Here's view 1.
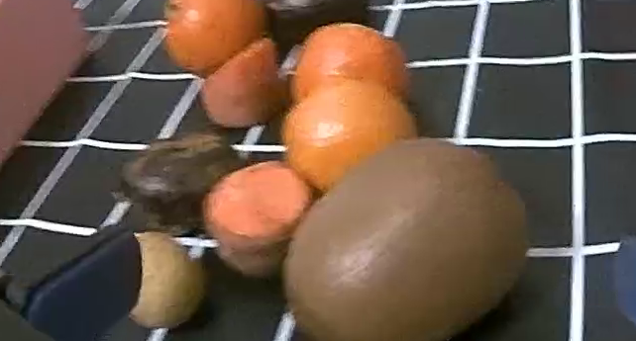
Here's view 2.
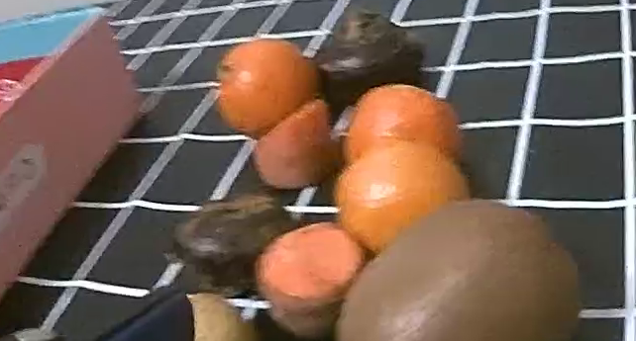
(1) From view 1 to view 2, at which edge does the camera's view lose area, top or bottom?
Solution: Bottom
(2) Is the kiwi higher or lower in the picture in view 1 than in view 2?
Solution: Higher
